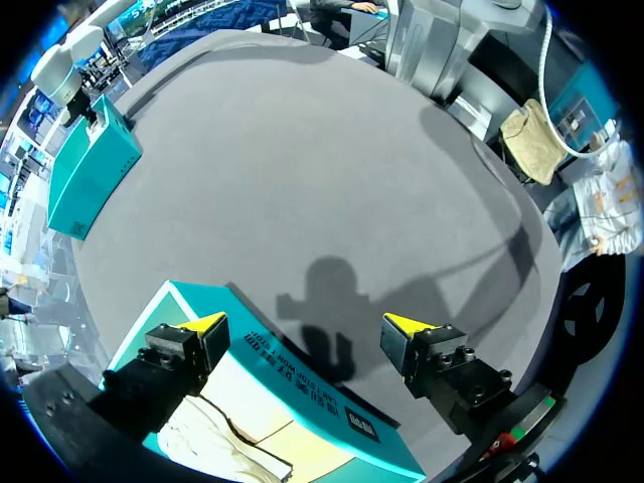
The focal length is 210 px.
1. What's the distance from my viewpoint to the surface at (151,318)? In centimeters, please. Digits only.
15.5
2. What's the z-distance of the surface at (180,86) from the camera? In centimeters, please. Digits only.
42.6
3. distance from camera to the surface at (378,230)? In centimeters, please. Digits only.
31.3
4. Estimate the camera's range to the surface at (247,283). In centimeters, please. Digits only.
29.5
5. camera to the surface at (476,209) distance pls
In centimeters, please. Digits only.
32.3
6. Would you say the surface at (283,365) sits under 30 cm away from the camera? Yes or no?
yes
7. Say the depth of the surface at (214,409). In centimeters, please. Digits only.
22.9
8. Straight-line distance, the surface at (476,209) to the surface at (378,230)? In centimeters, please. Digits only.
22.0
